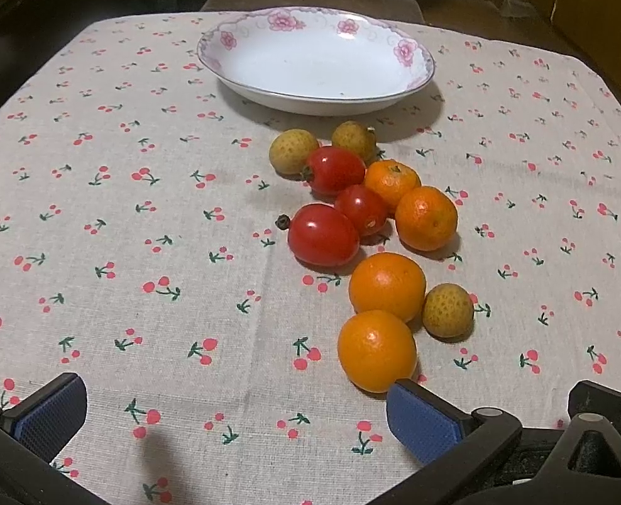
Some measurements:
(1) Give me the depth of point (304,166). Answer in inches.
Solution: About 11 inches
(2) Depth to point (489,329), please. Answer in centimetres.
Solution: About 23 centimetres
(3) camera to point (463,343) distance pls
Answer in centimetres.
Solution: About 22 centimetres
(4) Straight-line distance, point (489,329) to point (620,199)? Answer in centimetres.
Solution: About 19 centimetres
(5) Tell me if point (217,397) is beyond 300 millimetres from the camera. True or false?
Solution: False
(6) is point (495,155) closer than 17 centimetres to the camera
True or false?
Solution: False
